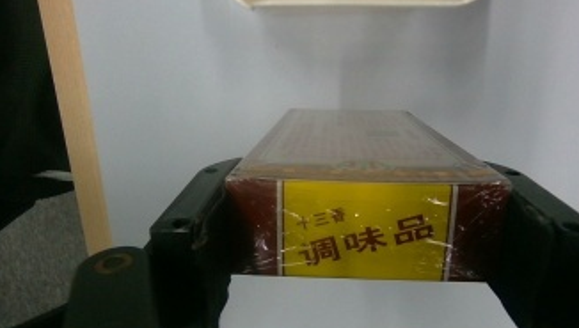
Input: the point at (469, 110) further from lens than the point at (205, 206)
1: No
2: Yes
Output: 2
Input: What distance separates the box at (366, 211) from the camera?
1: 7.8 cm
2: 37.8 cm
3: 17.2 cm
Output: 1
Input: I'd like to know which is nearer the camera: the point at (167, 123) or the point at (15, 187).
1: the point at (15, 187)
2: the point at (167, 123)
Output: 2
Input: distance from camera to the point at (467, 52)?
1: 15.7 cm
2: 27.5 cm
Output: 2
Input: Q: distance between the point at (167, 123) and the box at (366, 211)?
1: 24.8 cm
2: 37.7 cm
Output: 1
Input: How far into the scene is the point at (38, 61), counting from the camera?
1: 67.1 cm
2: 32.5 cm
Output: 2
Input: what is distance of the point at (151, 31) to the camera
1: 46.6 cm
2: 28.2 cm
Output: 2
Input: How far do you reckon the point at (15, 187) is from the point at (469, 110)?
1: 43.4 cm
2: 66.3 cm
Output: 1
